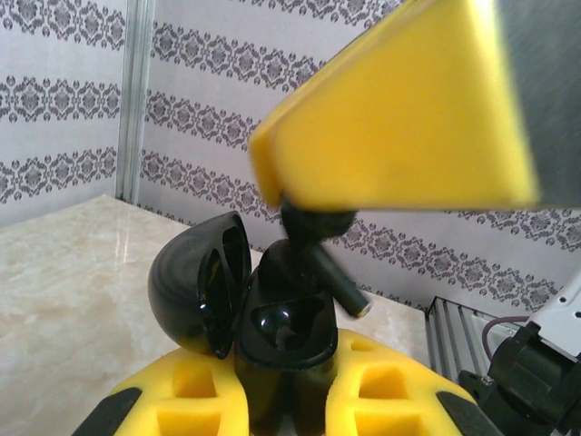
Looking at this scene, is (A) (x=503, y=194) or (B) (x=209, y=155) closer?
(A) (x=503, y=194)

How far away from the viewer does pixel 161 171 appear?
81.9 centimetres

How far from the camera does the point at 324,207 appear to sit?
6.2 cm

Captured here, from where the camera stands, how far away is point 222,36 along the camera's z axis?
2.251ft

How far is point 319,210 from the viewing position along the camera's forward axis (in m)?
0.065

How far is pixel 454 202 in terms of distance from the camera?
56mm

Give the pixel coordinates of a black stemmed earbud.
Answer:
(336, 277)

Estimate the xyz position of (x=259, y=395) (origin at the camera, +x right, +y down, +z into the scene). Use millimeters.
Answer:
(-5, 33, 67)

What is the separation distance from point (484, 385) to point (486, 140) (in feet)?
1.804

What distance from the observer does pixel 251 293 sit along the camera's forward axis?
8.5 centimetres

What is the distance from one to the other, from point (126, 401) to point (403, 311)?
637 mm

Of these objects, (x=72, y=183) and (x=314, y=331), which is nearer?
(x=314, y=331)

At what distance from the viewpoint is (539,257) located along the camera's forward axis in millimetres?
633

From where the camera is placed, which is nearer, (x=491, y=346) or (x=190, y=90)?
(x=491, y=346)

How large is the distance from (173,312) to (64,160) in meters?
0.738

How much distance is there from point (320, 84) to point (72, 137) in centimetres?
75.4

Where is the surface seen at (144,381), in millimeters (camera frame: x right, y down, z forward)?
(-26, 30, 66)

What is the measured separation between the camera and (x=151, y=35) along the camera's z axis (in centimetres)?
72.8
